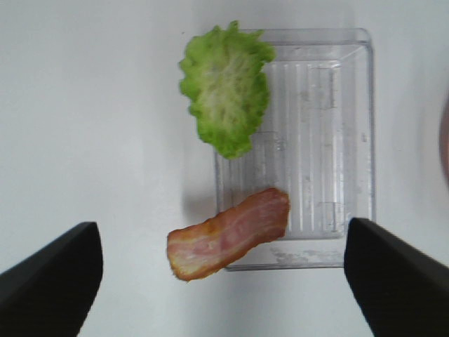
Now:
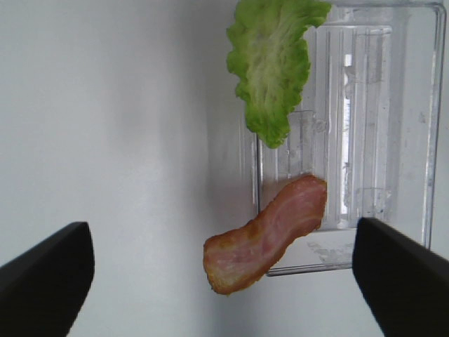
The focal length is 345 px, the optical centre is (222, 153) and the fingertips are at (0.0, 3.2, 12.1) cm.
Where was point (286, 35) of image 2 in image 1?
[242, 68]
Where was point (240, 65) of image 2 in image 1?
[192, 90]
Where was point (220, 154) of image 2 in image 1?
[193, 167]
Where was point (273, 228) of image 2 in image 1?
[233, 230]
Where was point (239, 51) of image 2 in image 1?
[192, 79]
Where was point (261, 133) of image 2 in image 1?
[212, 144]
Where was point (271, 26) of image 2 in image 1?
[223, 61]
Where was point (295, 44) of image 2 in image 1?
[256, 76]
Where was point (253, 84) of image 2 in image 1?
[208, 106]
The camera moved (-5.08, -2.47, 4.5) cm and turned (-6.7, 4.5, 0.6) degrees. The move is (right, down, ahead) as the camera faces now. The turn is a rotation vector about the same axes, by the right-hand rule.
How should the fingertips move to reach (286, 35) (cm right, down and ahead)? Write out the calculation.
In image 1: (242, 68)
Lens distortion: small
Without the rotation = (242, 68) rotated by (6.7, -4.5, -0.6) degrees = (214, 24)
Shift in x = 214 − 286 = -72 px
Pixels from centre = 214 − 222 = -8 px
Depth = (focal length × move right − pixels from centre × move ahead) ÷ shift = (345 × (-5.08) − (-8) × 4.5) ÷ (-72) = (-1752.6 − (-36)) ÷ (-72) = -1716.6 ÷ (-72) = 23.8 cm
Right of the camera = (x − centre x) × depth ÷ focal length = (286 − 222) × 23.8 ÷ 345 = 4.4 cm
Down from the camera = (y − centre y) × depth ÷ focal length = (35 − 153) × 23.8 ÷ 345 = -8.1 cm
Offset = (right, down, depth) − fingertips = (4.4, -8.1, 23.8) − (0.0, 3.2, 12.1) = (4.4, -11.3, 11.7) cm
Would closing now pinch that exact spot? no
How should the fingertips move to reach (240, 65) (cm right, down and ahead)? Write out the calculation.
In image 1: (192, 90)
Lens distortion: small
Without the rotation = (192, 90) rotated by (6.7, -4.5, -0.6) degrees = (162, 47)
Shift in x = 162 − 240 = -78 px
Pixels from centre = 162 − 222 = -60 px
Depth = (focal length × move right − pixels from centre × move ahead) ÷ shift = (345 × (-5.08) − (-60) × 4.5) ÷ (-78) = (-1752.6 − (-270)) ÷ (-78) = -1482.6 ÷ (-78) = 19.0 cm
Right of the camera = (x − centre x) × depth ÷ focal length = (240 − 222) × 19.0 ÷ 345 = 1.0 cm
Down from the camera = (y − centre y) × depth ÷ focal length = (65 − 153) × 19.0 ÷ 345 = -4.8 cm
Offset = (right, down, depth) − fingertips = (1.0, -4.8, 19.0) − (0.0, 3.2, 12.1) = (1.0, -8.0, 6.9) cm
Would closing now pinch that exact spot? no
